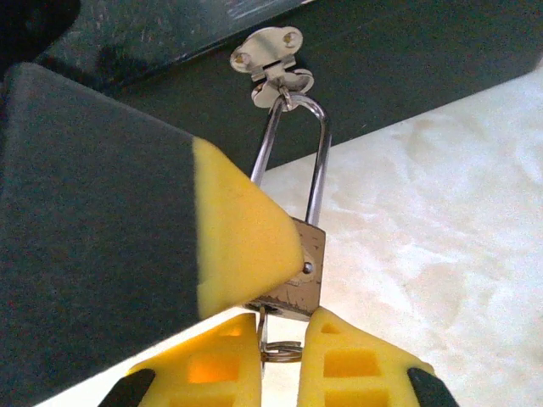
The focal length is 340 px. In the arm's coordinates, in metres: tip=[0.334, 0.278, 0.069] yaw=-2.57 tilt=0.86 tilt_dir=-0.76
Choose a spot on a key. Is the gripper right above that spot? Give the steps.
Key: pixel (262, 326)
Spot straight below the gripper: (273, 333)
Offset right in the image ~ 0.000 m
Offset up in the image ~ 0.001 m
Image right, in the arm's axes = (cos(yaw), sin(yaw)) = (cos(-2.57), sin(-2.57)) = (-0.841, -0.541)
Image up, in the arm's axes = (-sin(yaw), cos(yaw)) = (0.541, -0.841)
Move = offset right * image right + offset up * image up = 0.000 * (-0.841, -0.541) + 0.001 * (0.541, -0.841) = (0.001, -0.001) m
Goal = tip + move = (0.334, 0.278) + (0.001, -0.001) = (0.335, 0.277) m
Length of the move = sqrt(0.001**2 + (-0.001)**2) = 0.001 m
Lined up (within 0.02 m)? 0.001 < 0.02, so yes
